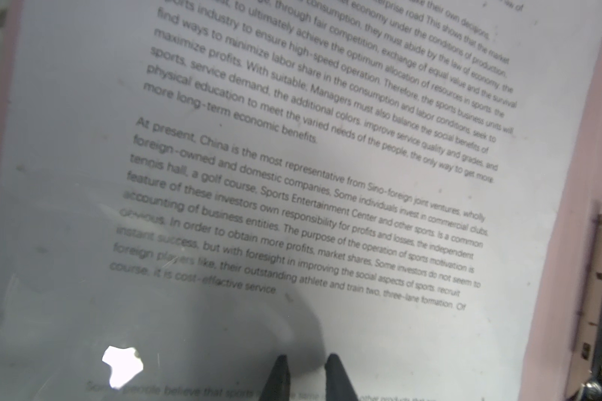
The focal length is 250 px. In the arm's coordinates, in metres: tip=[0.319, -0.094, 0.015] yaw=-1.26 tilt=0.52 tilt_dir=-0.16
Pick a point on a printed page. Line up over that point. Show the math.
Printed page: pixel (282, 175)
Going straight down, the gripper lands at: (302, 367)
Offset right in the image ≈ -0.006 m
Offset up in the image ≈ 0.068 m
Image right, in the arm's axes = (cos(yaw), sin(yaw)) = (cos(-1.26), sin(-1.26)) = (0.306, -0.952)
Image up, in the arm's axes = (-sin(yaw), cos(yaw)) = (0.952, 0.306)
Move = offset right · image right + offset up · image up = -0.006 · (0.306, -0.952) + 0.068 · (0.952, 0.306) = (0.063, 0.027) m
New position = tip + move = (0.319, -0.094) + (0.063, 0.027) = (0.382, -0.067) m
Length of the move = √(0.063² + 0.027²) = 0.069 m
Lined up before moving (within 0.02 m)? 0.069 ≥ 0.02, so no
